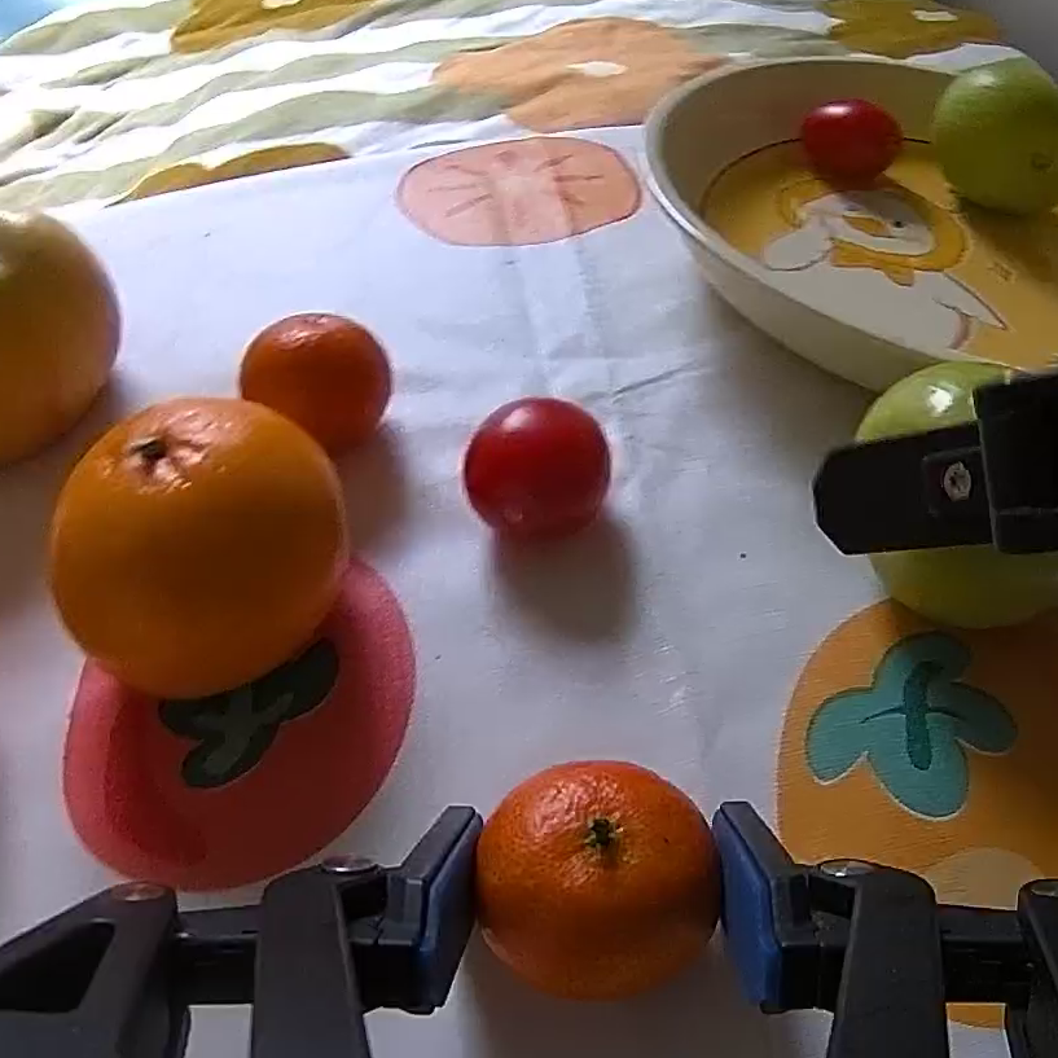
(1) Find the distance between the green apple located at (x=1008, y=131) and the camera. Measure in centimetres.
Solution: approximately 26.8 centimetres
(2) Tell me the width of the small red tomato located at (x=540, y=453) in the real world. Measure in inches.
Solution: approximately 1.2 inches
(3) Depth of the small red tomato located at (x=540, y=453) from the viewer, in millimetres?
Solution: approximately 198 millimetres
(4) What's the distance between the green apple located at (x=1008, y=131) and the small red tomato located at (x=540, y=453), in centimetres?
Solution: approximately 20.5 centimetres
